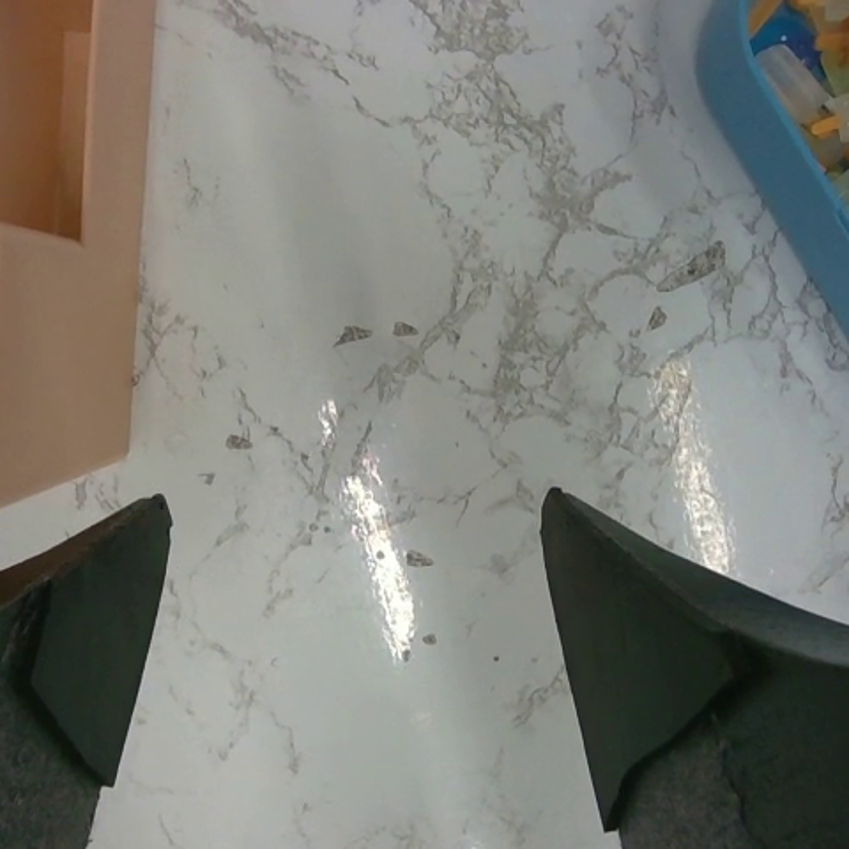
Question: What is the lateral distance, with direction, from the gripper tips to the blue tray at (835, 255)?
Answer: Right 5.9 inches.

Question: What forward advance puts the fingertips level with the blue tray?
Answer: Approximately 3.8 inches.

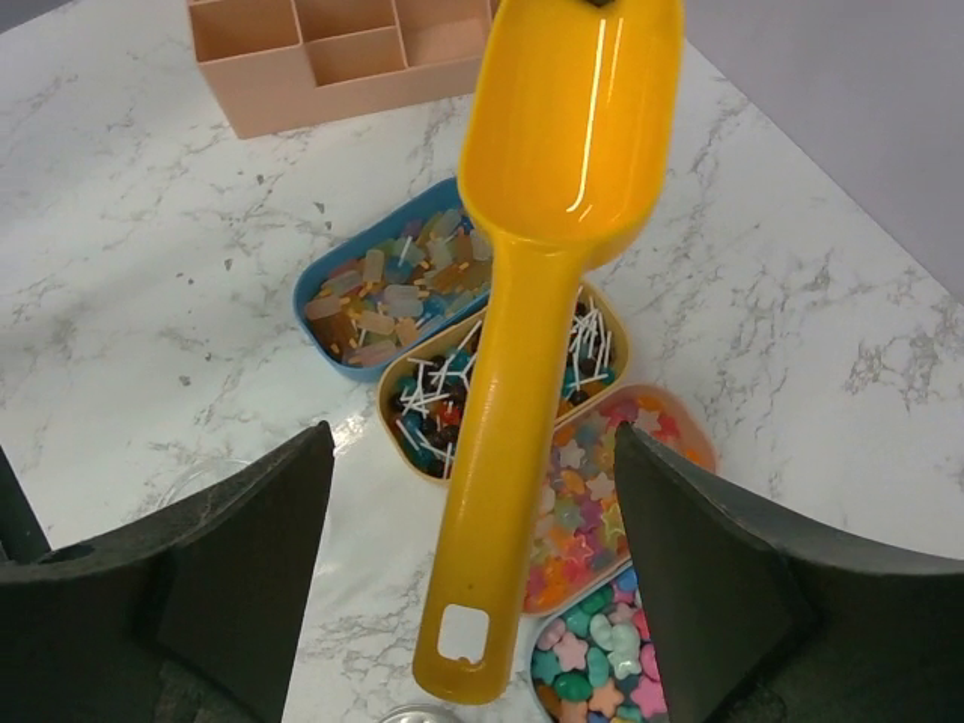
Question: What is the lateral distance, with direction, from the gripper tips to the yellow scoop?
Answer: Right 1.2 inches.

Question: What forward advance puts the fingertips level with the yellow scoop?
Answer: Approximately 3.7 inches.

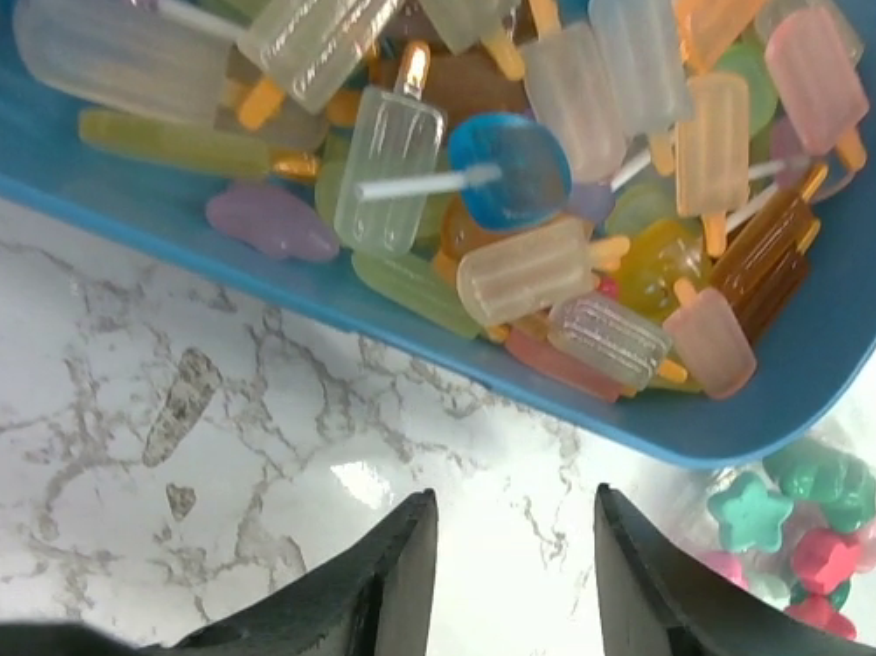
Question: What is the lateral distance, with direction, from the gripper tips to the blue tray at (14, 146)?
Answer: Left 2.6 inches.

